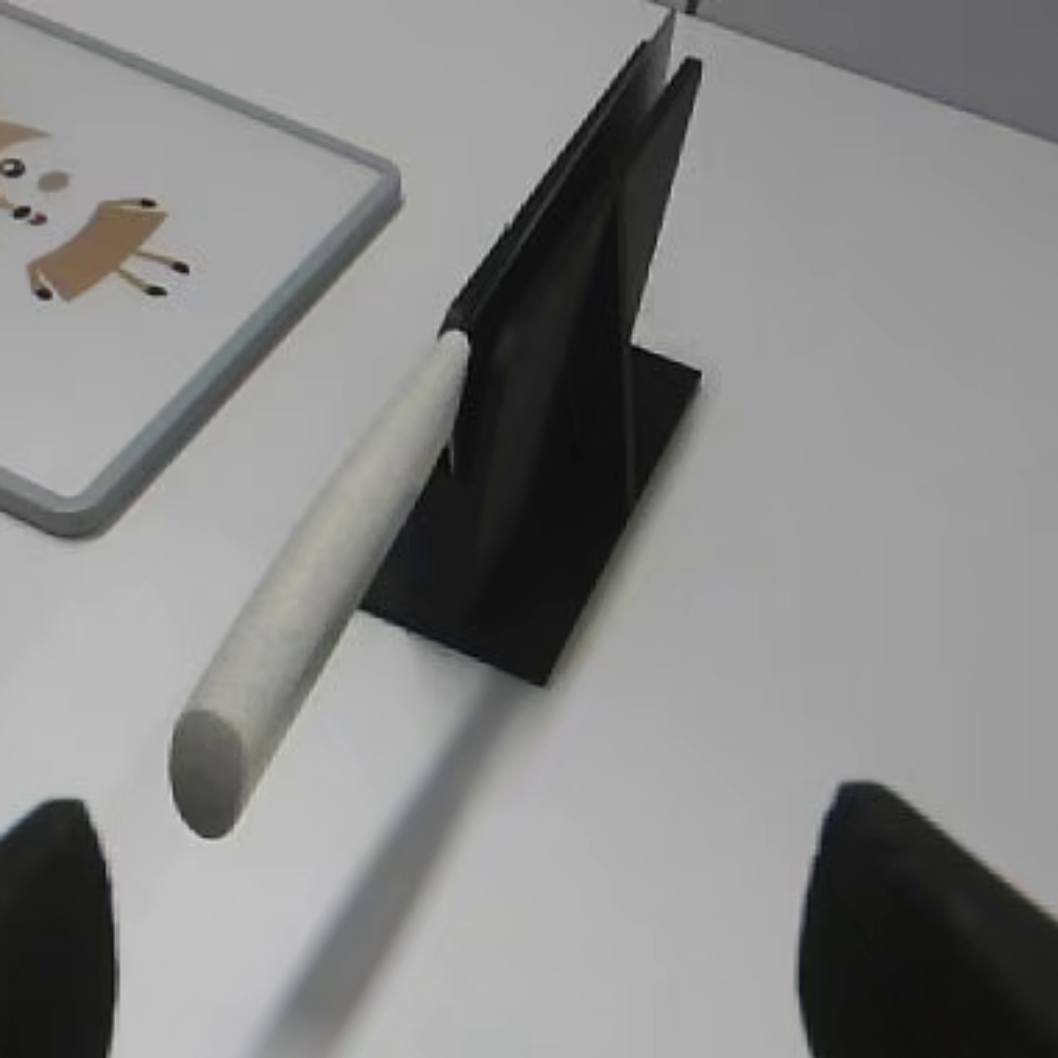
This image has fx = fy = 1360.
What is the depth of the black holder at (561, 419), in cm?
42.3
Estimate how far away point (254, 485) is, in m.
0.46
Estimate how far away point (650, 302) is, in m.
0.54
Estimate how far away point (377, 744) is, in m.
0.40
